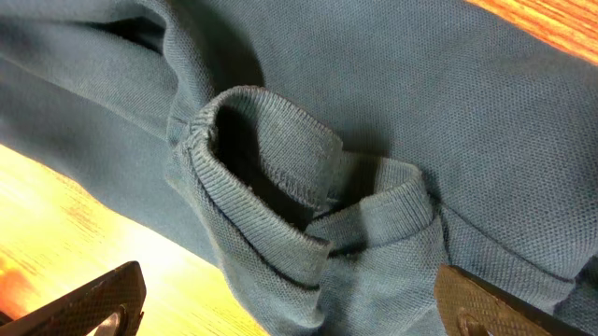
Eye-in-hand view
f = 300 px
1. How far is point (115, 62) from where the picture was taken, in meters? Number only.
0.17
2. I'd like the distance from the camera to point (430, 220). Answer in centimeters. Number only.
12
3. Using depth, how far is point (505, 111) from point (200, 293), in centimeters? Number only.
24
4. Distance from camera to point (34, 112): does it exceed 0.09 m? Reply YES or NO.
YES.
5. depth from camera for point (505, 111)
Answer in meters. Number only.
0.12
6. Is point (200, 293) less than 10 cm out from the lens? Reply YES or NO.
NO.
